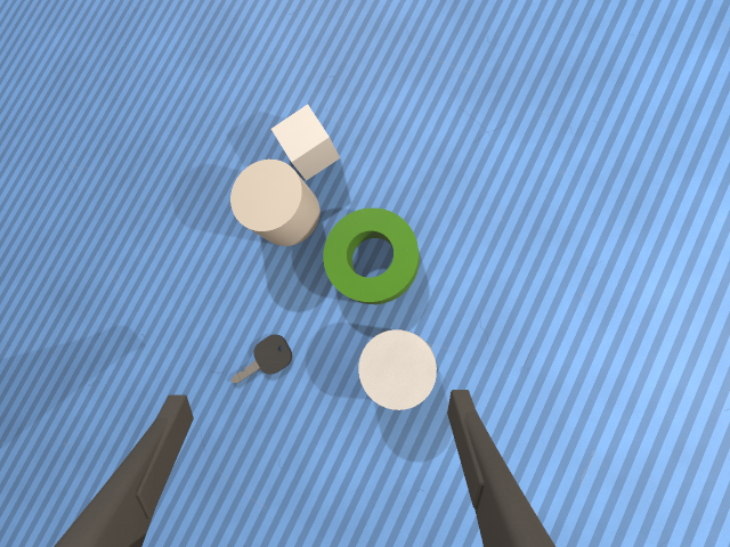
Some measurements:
- Distance and direction, both horizontal and vertical, from the gripper's aim to the cylinder at 275,203?
- 3.8 centimetres to the left / 1.8 centimetres up
- how far forward along the tool axis is the surface at 576,156 relative to the finger tips
- around 17.0 centimetres
- you're the gripper. is the roll of tape at 359,233 less than 30 centimetres from your fingertips?
- yes
- Please say if the cube at 306,143 is on the left or right of the tool.
- left
